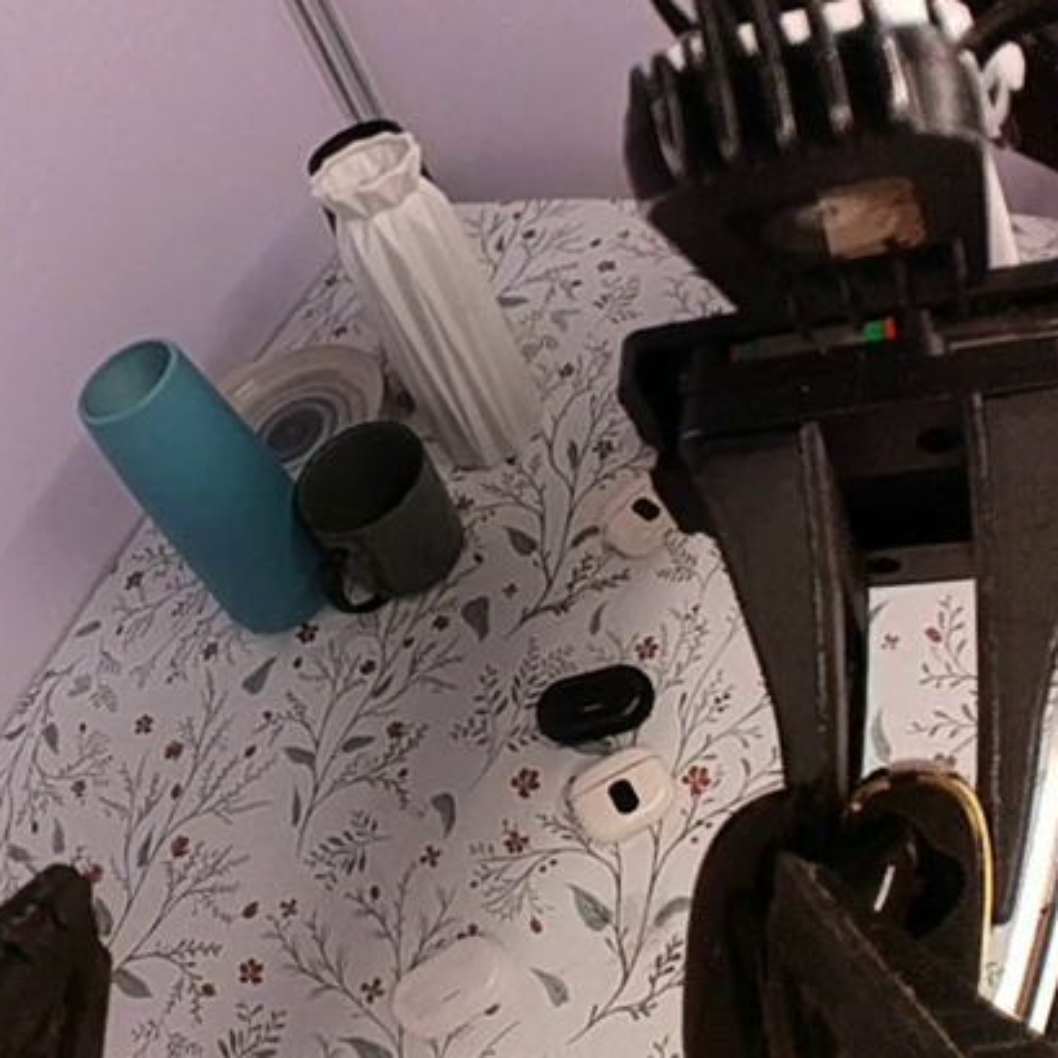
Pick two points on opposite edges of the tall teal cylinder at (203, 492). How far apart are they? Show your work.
Actual size ≈ 8.3 cm
Edge pixels: (159, 529), (261, 446)
Size in the image = √((261 − 159)² + (529 − 446)²) = 132 px
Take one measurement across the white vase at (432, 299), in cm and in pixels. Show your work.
Actual size ≈ 7.7 cm
Edge pixels: (375, 327), (485, 274)
Size in the image = √((485 − 375)² + (327 − 274)²) = 122 px
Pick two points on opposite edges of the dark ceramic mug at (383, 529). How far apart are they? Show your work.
Actual size ≈ 11.8 cm
Edge pixels: (350, 428), (406, 597)
Size in the image = √((406 − 350)² + (597 − 428)²) = 178 px
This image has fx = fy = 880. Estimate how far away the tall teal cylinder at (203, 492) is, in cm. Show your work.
Depth = focal length × actual size / size in the image = 880 × 8.3 / 132 = 55.3 cm
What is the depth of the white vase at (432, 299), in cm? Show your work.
Depth = focal length × actual size / size in the image = 880 × 7.7 / 122 = 55.5 cm
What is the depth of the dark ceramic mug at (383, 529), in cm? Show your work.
Depth = focal length × actual size / size in the image = 880 × 11.8 / 178 = 58.3 cm
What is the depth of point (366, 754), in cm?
52.3
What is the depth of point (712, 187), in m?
0.076
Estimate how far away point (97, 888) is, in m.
0.525
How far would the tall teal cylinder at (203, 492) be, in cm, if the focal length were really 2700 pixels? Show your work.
Depth = focal length × actual size / size in the image = 2700 × 8.3 / 132 = 169.8 cm
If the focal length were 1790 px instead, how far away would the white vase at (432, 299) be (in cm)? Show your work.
Depth = focal length × actual size / size in the image = 1790 × 7.7 / 122 = 113.0 cm
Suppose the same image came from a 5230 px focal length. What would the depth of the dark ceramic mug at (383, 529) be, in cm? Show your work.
Depth = focal length × actual size / size in the image = 5230 × 11.8 / 178 = 346.7 cm
